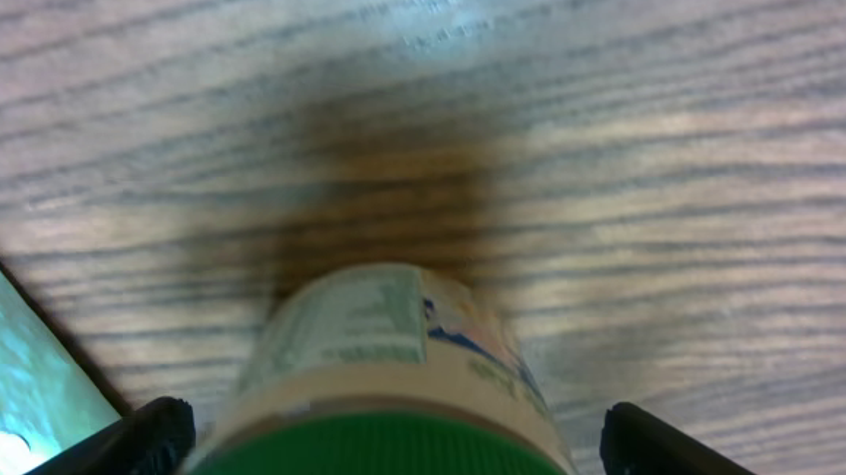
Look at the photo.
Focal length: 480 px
Distance from the fingertips to the green lid: 4.4 centimetres.
